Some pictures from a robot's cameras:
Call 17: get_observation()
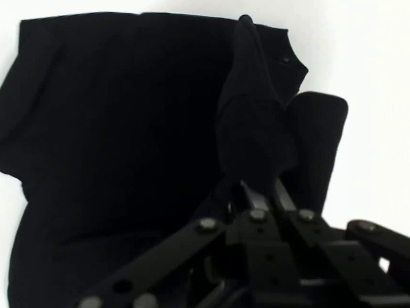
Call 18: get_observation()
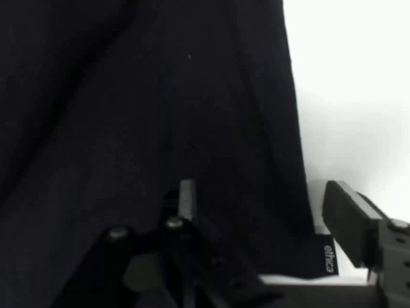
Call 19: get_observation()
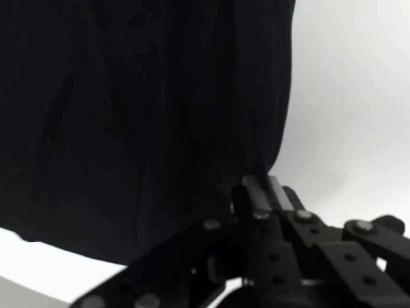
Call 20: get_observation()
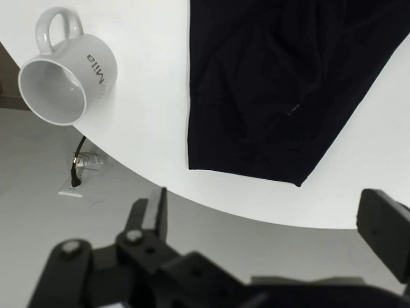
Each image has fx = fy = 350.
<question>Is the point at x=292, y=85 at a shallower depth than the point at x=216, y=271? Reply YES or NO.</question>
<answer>NO</answer>
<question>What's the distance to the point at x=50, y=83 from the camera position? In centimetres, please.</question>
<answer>42.8 cm</answer>
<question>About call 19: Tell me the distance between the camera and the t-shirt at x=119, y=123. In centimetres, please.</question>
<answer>31.6 cm</answer>
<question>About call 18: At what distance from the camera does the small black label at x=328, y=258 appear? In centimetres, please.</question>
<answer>17.1 cm</answer>
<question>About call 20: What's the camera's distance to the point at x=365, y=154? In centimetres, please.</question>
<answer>46.0 cm</answer>
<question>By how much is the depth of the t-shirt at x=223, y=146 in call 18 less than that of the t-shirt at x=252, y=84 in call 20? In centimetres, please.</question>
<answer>26.9 cm</answer>
